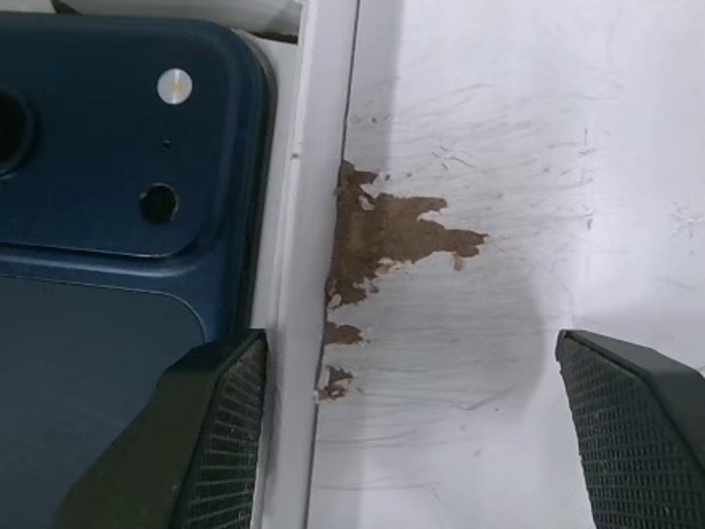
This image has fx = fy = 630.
the upturned lid at 577,263 camera depth	11.2 cm
camera range to point 446,71	11.9 cm
depth reading for point 539,159	11.1 cm
point 109,149 distance from lens	10.1 cm
depth of point 636,170	10.8 cm
Euclidean point 446,71–the upturned lid at 577,263	4.3 cm
greater camera distance (point 638,391, point 625,56)	Point 625,56
3D distance between point 539,159 and point 625,56	2.3 cm
